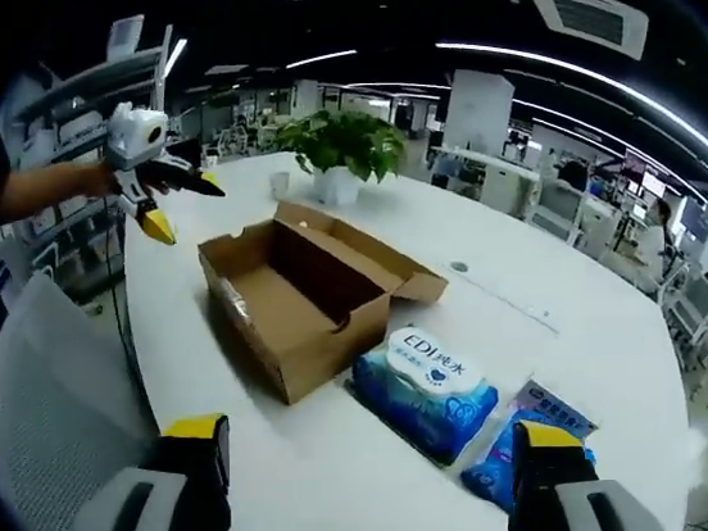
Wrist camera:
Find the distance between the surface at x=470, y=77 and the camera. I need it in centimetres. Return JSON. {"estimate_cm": 405.7}
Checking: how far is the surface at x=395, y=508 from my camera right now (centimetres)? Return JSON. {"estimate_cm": 17.1}
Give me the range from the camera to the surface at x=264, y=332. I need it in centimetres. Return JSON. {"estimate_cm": 35.7}
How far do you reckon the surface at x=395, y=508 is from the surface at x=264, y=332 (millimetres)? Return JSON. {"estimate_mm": 277}
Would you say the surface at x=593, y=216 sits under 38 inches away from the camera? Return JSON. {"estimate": false}
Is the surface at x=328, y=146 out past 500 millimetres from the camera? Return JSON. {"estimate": true}
